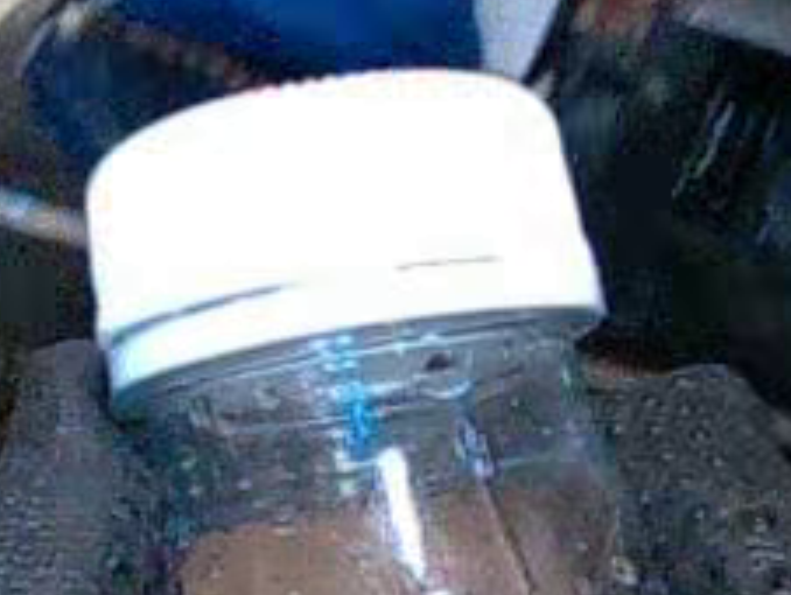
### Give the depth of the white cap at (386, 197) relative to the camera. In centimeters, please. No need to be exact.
8 centimeters

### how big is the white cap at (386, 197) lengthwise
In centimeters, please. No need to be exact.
3 centimeters

